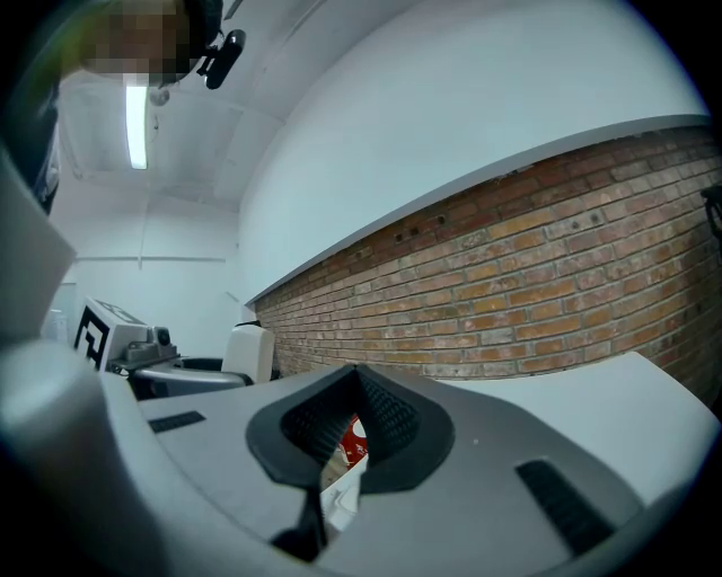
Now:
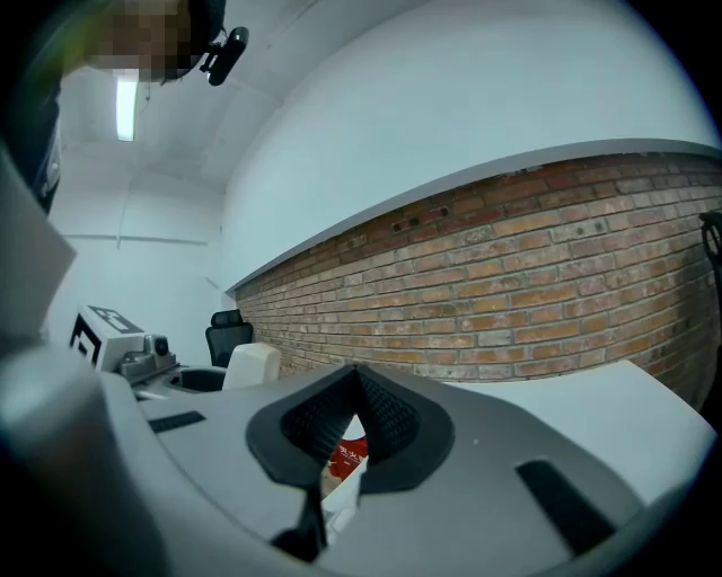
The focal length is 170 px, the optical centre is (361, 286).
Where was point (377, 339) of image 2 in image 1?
[387, 342]
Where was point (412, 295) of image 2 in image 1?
[416, 300]
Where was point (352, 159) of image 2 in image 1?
[353, 178]
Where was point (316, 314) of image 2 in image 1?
[331, 322]
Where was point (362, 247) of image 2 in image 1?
[369, 257]
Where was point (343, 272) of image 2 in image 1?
[353, 281]
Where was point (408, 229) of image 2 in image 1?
[410, 238]
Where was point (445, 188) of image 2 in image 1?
[439, 198]
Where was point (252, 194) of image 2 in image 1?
[264, 212]
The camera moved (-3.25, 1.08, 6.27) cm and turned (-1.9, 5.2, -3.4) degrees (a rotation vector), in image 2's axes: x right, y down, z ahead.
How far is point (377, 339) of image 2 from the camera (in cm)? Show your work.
Same point in image 1: (387, 342)
Lens distortion: small
With the camera's turn undone = (387, 342) rotated by (1.9, -5.2, 3.4) degrees = (368, 336)
Parallax in x = 368 - 377 = -9 px, too small to triangulate
Depth ≈ 72.7 cm
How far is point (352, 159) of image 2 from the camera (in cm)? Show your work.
Same point in image 1: (353, 178)
Lens distortion: too large to triangulate
Depth ≈ 61.6 cm
